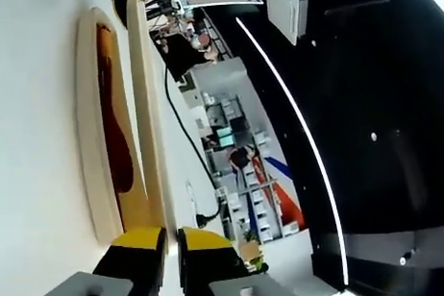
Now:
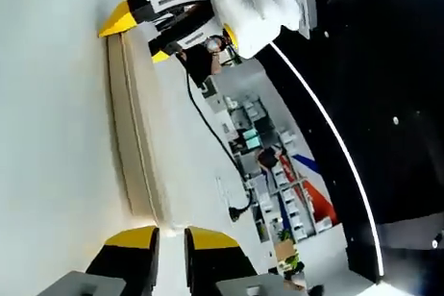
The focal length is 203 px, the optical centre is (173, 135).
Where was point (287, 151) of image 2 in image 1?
[260, 152]
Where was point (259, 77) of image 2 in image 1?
[240, 76]
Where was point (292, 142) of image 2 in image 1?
[266, 144]
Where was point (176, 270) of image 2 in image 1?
hidden
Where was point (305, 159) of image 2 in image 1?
[277, 162]
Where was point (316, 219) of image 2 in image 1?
[283, 222]
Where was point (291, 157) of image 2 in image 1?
[263, 158]
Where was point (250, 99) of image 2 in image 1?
[228, 97]
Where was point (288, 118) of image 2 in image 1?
[264, 120]
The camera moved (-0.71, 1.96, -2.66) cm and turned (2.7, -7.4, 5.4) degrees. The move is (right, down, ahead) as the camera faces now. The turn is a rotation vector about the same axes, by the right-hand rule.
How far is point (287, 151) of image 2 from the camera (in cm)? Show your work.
In image 1: (260, 152)
Lens distortion: too large to triangulate
Depth by eye ≈ 442.1 cm
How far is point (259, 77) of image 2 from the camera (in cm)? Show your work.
In image 1: (240, 76)
Lens distortion: too large to triangulate
Depth by eye ≈ 512.6 cm
